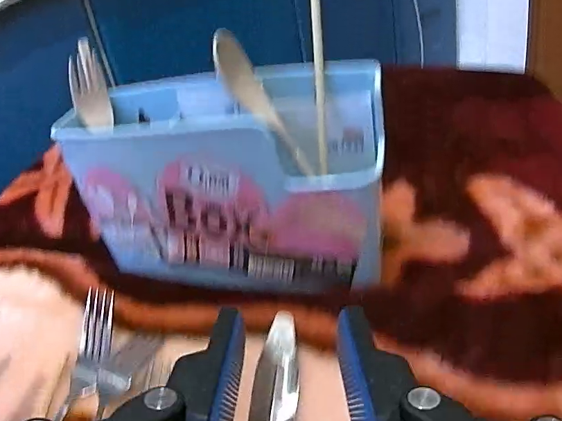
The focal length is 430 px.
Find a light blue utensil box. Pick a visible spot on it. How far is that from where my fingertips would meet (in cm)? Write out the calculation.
Where the fingertips would meet: pixel (291, 328), depth ≈ 12.9 cm
Light blue utensil box: pixel (199, 197), depth ≈ 21.9 cm
Forward = object depth − fingertip depth = 21.9 − 12.9 = 9.0 cm
Right of the fingertips ≈ -4.7 cm
Down from the fingertips ≈ -4.4 cm
Total distance = √(forward² + right² + down²) = √(9.0² + (-4.7)² + (-4.4)²) = 11.1 cm
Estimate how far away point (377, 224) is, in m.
0.222
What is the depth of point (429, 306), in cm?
21.8
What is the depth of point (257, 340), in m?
0.222
